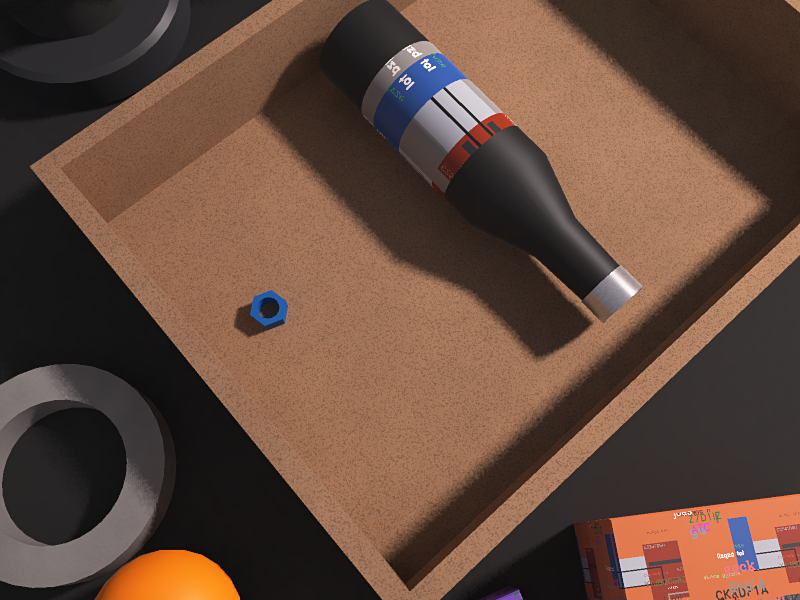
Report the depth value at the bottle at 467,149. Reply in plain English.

Its depth is about 427 mm.

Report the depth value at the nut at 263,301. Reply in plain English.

Its depth is about 452 mm.

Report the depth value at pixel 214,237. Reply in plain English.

Its depth is about 469 mm.

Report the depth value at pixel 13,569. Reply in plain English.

Its depth is about 389 mm.

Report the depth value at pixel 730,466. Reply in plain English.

Its depth is about 437 mm.

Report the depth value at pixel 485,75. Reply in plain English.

Its depth is about 509 mm.

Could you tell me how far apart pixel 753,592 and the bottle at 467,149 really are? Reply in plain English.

roughly 262 mm

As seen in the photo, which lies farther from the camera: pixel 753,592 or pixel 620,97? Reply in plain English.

It would be pixel 620,97.

